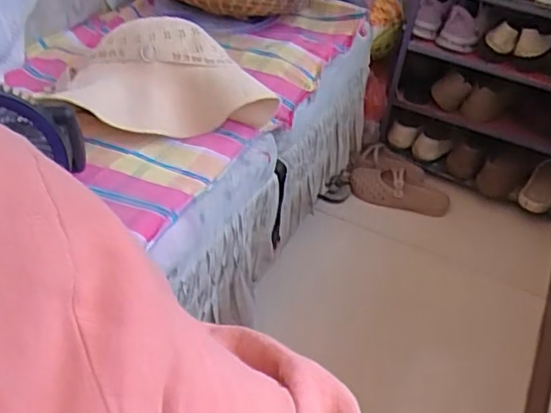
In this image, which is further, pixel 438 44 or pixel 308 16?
pixel 438 44

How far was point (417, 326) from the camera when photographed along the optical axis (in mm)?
1628

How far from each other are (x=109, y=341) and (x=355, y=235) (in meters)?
1.405

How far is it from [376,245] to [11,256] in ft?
4.672

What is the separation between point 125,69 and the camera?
939 millimetres

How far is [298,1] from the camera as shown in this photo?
4.144 feet

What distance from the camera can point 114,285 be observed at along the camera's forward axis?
0.664 ft

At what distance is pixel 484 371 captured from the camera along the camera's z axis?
1.573m

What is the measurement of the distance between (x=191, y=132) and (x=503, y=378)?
3.512ft

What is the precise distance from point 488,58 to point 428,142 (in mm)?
287

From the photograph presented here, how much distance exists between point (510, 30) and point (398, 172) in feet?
1.516

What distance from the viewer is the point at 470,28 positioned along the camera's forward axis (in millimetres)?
1611

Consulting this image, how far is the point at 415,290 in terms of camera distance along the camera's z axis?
5.218 ft

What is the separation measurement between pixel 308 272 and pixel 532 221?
2.024 ft

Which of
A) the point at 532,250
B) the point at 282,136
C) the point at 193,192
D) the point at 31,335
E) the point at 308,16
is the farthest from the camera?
the point at 532,250

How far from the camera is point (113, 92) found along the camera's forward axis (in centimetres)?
95.0

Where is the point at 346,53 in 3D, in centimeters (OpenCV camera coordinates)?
(15.8, -34.0, 135.2)

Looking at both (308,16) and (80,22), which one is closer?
(80,22)

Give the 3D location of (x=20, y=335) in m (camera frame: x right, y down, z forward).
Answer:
(-0.077, 0.039, 0.185)

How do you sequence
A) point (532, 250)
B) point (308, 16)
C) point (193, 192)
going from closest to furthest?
point (193, 192)
point (308, 16)
point (532, 250)

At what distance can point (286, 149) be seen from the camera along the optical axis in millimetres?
1160

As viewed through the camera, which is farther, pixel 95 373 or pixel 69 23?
pixel 69 23

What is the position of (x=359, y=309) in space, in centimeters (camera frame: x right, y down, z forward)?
(22.9, 28.1, 166.9)
